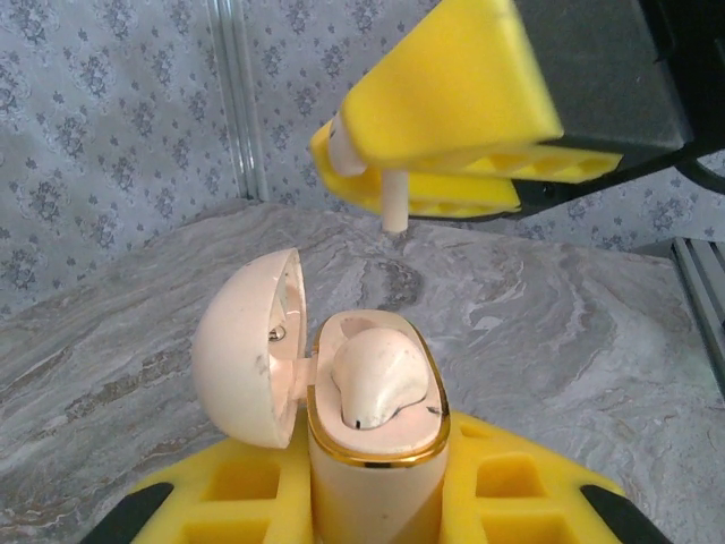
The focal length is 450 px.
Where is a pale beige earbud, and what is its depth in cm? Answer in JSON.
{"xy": [381, 374], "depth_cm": 7.0}
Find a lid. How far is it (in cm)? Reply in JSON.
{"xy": [250, 368], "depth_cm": 6.8}
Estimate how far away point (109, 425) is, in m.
0.357
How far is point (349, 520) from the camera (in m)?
0.068
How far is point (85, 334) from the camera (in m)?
0.463
